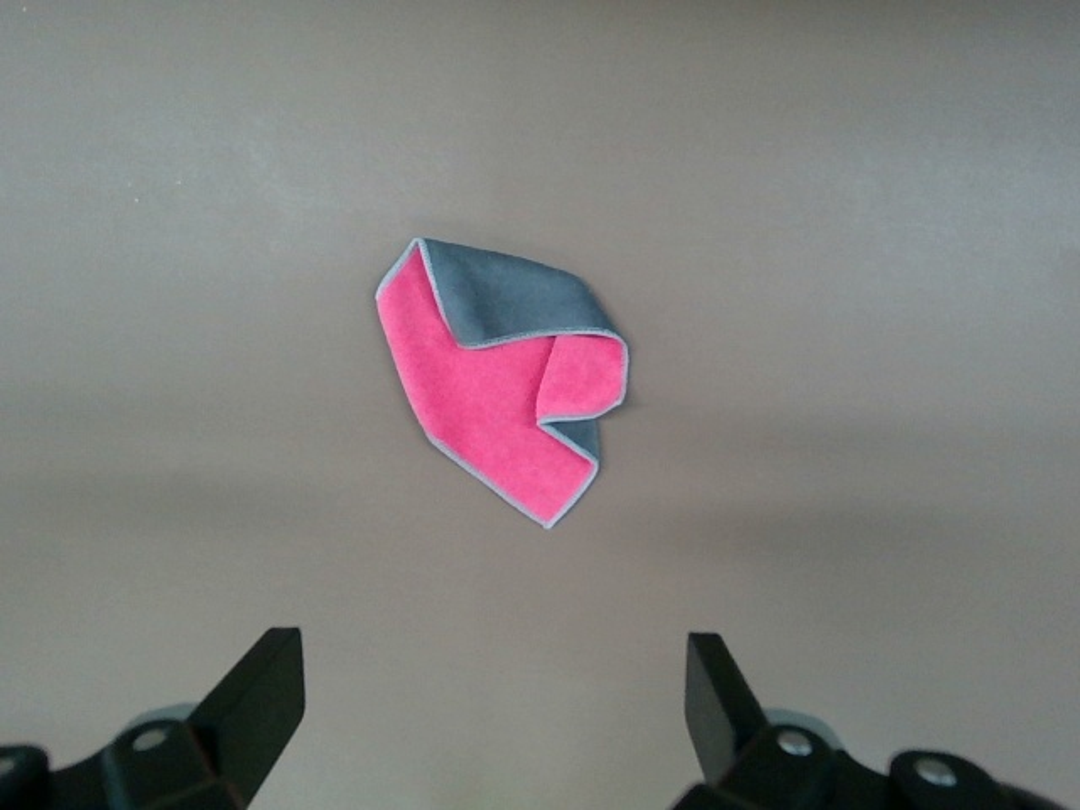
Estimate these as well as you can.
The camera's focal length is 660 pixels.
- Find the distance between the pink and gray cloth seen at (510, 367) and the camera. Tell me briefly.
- 558 mm from the camera.
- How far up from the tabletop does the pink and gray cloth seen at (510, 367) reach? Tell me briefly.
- I'd say 23 mm.
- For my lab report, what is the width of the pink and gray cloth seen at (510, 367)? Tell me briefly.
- 220 mm wide.
